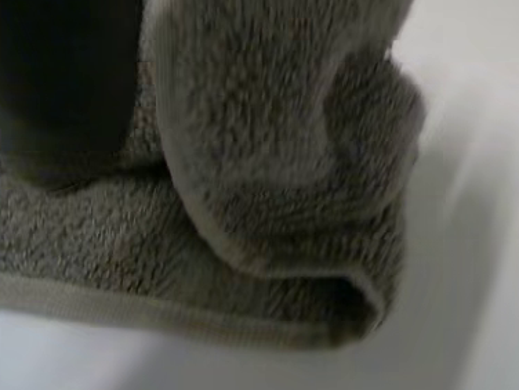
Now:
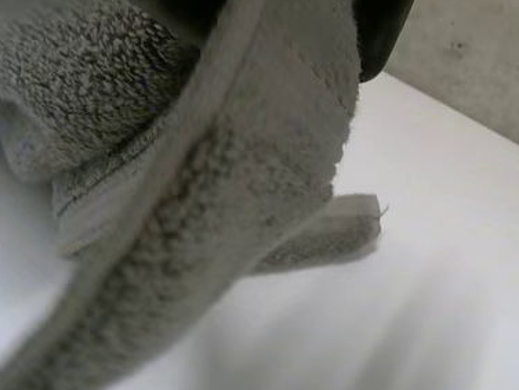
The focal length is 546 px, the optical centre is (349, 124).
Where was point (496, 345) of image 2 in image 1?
out of view
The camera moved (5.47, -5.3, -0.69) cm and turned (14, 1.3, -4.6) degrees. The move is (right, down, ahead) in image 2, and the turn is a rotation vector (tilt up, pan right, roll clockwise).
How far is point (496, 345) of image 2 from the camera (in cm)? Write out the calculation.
Match in image 1: out of view, so can't triangulate
Depth ≈ 36.7 cm
